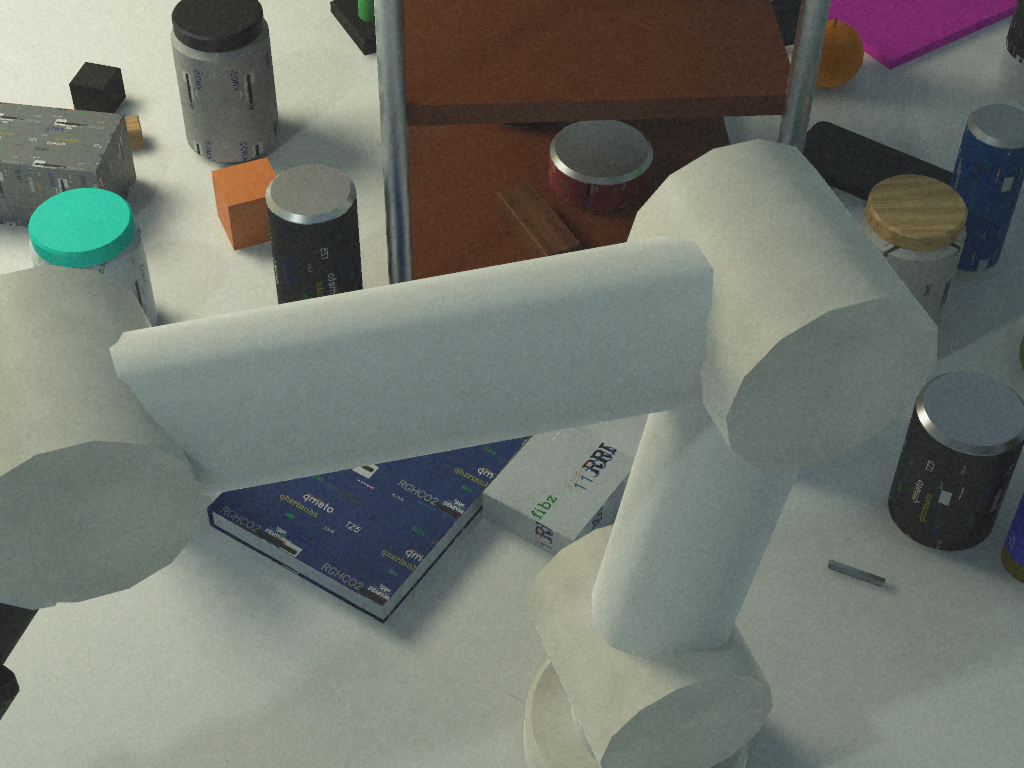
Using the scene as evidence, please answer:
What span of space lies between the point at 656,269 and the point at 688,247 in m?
0.020

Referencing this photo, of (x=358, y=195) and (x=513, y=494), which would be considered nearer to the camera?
(x=513, y=494)

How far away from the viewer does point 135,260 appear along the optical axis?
1.201 meters

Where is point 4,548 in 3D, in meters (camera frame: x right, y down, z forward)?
(-0.219, 0.071, 0.710)

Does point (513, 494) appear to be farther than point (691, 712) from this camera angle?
Yes

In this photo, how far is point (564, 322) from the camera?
2.377 feet

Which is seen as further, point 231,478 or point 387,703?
point 387,703

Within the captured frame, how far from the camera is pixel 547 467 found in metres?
1.143

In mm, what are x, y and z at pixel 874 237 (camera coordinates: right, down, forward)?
(258, -104, 1171)

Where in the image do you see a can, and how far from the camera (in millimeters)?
[314, 233], 1187 millimeters

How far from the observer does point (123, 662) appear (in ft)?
3.485

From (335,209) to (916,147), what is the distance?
55.0cm

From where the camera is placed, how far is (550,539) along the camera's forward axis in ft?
3.659

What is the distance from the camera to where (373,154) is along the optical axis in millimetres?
1419

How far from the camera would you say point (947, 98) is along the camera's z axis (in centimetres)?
148.7

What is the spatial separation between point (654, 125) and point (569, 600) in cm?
60.8

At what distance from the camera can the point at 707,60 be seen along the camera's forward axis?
1181 millimetres

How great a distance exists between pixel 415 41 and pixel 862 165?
43.3 cm

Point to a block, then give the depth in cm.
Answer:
(244, 201), 130.3 cm
